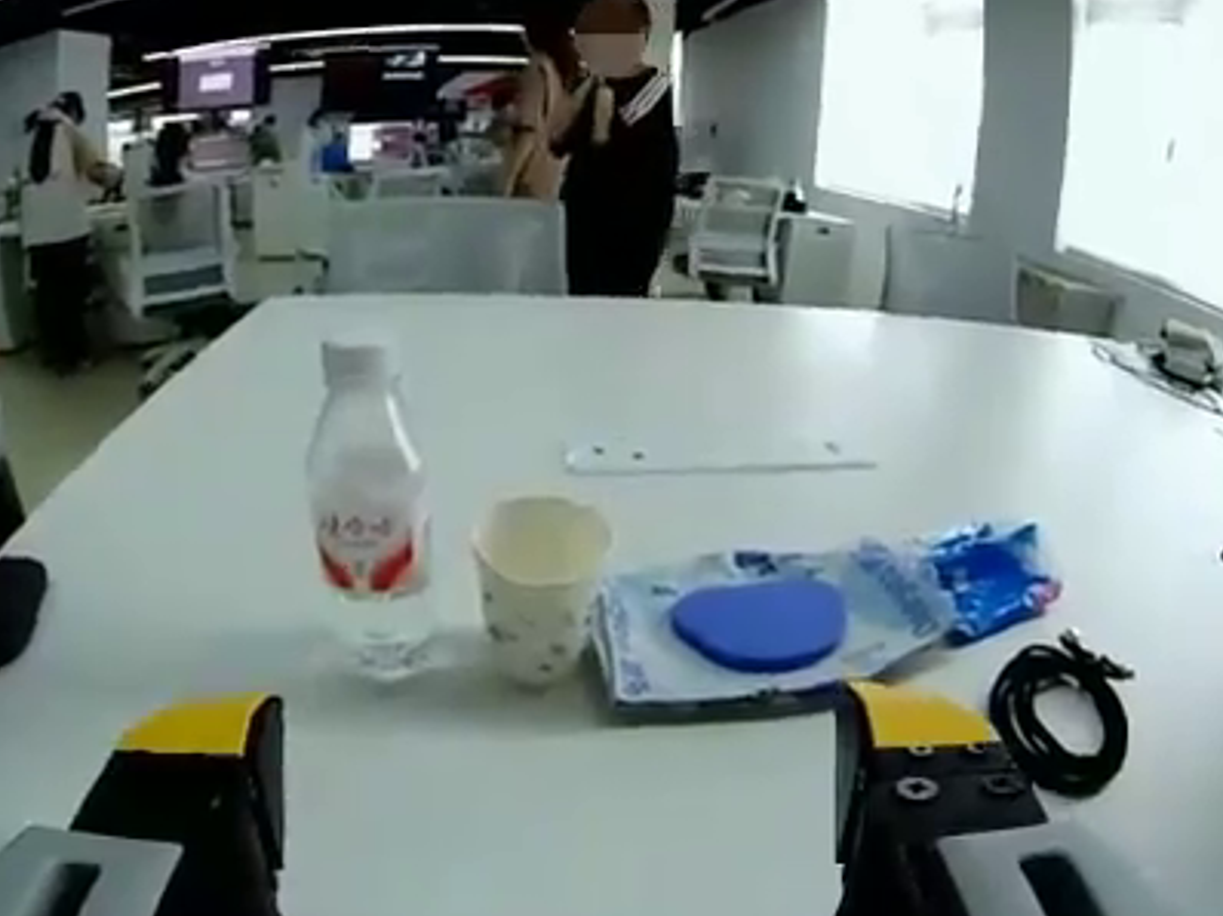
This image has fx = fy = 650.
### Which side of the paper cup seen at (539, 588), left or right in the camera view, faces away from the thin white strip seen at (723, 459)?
Left

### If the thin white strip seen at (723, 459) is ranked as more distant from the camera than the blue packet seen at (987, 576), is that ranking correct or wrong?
Correct

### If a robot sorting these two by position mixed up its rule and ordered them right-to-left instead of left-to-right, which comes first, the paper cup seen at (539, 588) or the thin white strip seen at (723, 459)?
The thin white strip

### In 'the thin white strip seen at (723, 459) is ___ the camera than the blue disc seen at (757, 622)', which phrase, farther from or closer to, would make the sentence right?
Farther from

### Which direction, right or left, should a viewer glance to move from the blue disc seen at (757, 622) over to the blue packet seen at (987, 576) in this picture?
Right

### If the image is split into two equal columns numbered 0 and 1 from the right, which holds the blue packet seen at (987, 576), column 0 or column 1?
Column 0

